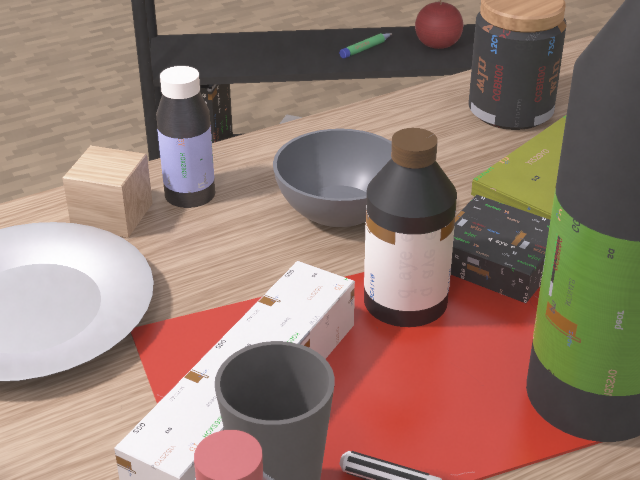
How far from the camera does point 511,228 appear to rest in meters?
0.816

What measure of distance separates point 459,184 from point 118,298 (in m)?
0.311

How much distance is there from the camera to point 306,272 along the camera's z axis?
75.1cm

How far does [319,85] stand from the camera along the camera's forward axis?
2.724m

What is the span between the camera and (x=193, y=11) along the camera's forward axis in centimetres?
308.1

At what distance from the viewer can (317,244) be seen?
0.851 meters

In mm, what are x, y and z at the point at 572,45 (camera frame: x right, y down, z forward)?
(263, -203, 1130)

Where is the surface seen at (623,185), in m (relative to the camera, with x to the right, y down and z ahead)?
(0.160, -0.029, 0.570)

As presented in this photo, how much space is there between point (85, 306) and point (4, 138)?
1.851m

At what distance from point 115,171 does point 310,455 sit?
34.2cm

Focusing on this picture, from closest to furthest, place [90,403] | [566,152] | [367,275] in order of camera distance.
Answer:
[566,152] < [90,403] < [367,275]

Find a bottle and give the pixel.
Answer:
(409, 233)

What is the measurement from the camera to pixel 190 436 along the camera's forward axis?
62.7 centimetres

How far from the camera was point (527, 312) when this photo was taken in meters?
0.779

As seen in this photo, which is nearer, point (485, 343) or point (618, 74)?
point (618, 74)

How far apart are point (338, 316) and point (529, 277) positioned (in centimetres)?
14.3

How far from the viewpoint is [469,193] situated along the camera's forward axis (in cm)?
90.8

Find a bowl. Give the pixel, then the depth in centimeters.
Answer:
(330, 173), 91.1 centimeters
